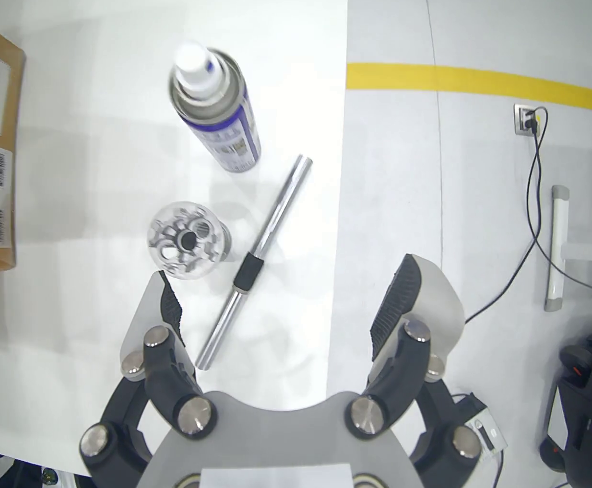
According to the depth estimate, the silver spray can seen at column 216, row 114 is 13 cm from the camera.
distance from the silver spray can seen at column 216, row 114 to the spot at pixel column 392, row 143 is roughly 81 cm
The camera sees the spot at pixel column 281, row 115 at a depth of 23 cm.
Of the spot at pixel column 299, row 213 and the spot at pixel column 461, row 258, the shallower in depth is the spot at pixel column 299, row 213.
